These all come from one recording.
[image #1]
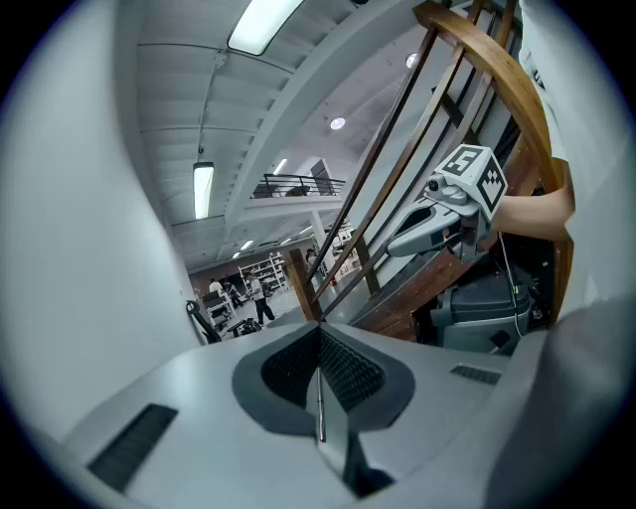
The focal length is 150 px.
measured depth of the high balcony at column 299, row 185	15.6 ft
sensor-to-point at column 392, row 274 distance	7.6 ft
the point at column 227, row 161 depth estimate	5.1 ft
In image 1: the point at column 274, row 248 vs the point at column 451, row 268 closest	the point at column 451, row 268
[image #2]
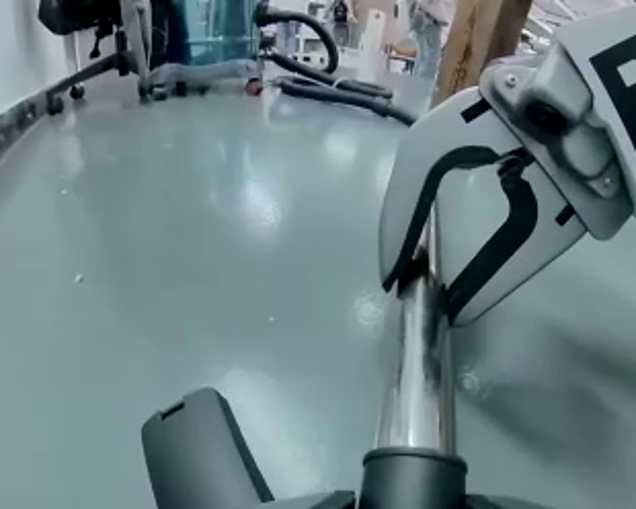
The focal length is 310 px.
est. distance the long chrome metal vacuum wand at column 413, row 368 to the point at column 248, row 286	0.6 ft
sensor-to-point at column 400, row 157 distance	0.5 ft
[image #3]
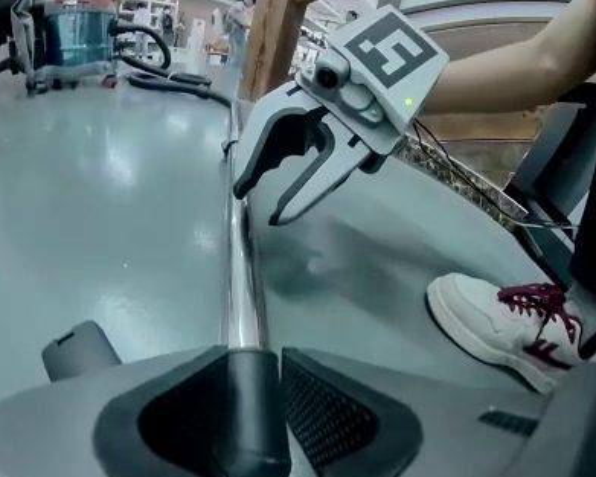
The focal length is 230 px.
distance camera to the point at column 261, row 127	0.6 ft
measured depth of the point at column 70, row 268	0.5 ft
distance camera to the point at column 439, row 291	0.9 ft
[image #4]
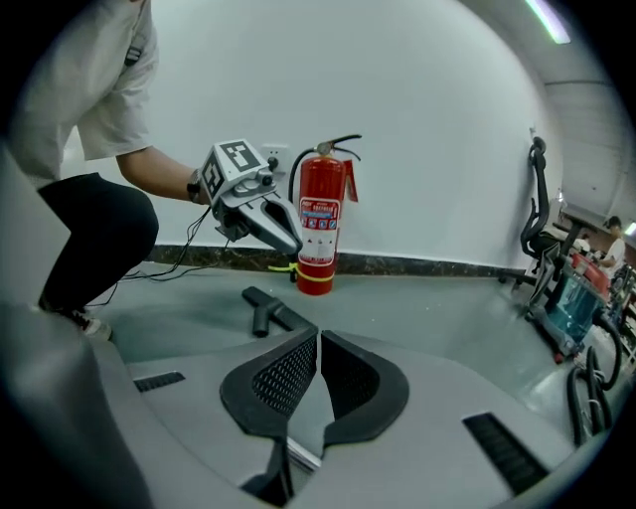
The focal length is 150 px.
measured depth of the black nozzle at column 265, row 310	1.2 ft
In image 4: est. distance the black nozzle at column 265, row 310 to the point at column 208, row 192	1.0 ft
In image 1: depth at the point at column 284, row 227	17.4 ft
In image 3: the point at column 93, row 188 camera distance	0.8 ft
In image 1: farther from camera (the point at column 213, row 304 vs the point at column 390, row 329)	the point at column 213, row 304
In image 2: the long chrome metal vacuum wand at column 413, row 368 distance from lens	0.4 ft
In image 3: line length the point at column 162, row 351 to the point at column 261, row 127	0.7 ft
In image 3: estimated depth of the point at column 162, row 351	0.5 ft
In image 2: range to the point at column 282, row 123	2.4 ft
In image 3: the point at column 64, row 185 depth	0.7 ft
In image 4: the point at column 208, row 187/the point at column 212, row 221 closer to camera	the point at column 208, row 187
